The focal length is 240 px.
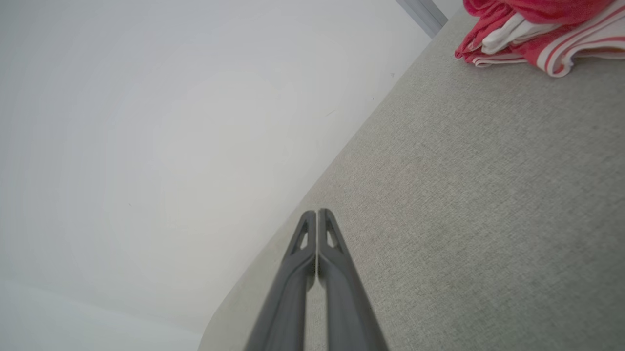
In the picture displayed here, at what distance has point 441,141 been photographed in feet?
0.730

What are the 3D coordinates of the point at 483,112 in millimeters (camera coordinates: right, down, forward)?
(144, -53, 200)

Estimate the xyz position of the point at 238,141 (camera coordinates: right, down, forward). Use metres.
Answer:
(-0.167, -0.077, 0.546)

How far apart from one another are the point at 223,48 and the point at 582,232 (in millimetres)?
550

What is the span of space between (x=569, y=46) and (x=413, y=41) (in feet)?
1.379

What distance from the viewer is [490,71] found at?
0.217 metres

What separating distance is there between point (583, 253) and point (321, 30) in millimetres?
519

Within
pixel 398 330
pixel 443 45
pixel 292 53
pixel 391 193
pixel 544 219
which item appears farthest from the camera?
pixel 292 53

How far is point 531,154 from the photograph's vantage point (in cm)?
15.3

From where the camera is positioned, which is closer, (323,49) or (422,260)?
(422,260)

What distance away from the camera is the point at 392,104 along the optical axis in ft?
1.117

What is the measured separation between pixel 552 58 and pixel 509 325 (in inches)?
6.86

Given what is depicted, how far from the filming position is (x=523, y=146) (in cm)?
16.0

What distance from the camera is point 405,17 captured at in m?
0.493

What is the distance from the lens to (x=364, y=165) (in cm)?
31.0

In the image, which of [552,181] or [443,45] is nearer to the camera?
[552,181]

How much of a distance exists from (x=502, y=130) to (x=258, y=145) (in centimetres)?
46.5

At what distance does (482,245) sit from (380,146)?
17.4cm

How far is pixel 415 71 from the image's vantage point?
339 millimetres

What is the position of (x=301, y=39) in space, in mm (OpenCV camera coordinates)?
(-22, -281, 494)

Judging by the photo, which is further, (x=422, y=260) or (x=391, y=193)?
(x=391, y=193)

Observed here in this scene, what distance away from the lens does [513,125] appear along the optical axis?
173 millimetres

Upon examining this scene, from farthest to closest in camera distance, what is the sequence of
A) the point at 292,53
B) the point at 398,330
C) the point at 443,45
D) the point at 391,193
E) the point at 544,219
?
the point at 292,53 → the point at 443,45 → the point at 391,193 → the point at 398,330 → the point at 544,219
